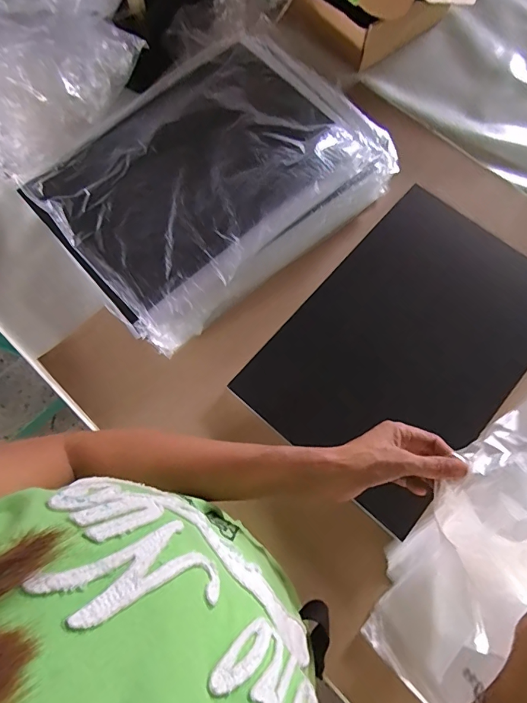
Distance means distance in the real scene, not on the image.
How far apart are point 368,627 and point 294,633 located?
0.143m

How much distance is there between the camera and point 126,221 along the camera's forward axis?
521 millimetres

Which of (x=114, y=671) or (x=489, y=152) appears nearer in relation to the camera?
(x=114, y=671)

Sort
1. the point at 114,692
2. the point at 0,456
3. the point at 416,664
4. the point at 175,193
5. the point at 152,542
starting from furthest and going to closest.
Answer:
1. the point at 175,193
2. the point at 416,664
3. the point at 0,456
4. the point at 152,542
5. the point at 114,692

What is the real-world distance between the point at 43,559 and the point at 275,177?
0.466m

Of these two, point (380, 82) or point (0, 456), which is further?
point (380, 82)

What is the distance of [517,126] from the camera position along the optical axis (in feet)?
2.107

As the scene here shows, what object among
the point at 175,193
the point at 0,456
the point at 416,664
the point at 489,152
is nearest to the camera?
the point at 0,456

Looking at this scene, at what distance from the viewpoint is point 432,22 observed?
70.0 cm

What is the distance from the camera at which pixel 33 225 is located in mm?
586

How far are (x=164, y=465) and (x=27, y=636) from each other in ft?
0.631

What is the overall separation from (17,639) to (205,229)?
1.431 ft

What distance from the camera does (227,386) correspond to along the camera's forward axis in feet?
1.670

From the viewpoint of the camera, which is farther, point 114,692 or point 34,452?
point 34,452

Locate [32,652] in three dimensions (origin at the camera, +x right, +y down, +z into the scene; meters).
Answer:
(-0.082, 0.107, 0.150)

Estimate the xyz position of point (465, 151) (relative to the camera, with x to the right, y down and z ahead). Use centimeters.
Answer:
(30.1, -29.9, 63.0)

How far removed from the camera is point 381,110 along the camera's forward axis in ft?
2.100

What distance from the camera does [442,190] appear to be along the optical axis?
1.931 ft

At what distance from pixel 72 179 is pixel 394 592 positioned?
24.67 inches

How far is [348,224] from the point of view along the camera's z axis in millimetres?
572

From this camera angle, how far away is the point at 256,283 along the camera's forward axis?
54.2cm

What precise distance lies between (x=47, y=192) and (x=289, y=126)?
0.322 meters

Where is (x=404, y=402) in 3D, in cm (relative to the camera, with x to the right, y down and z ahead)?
(19.3, 7.0, 57.8)
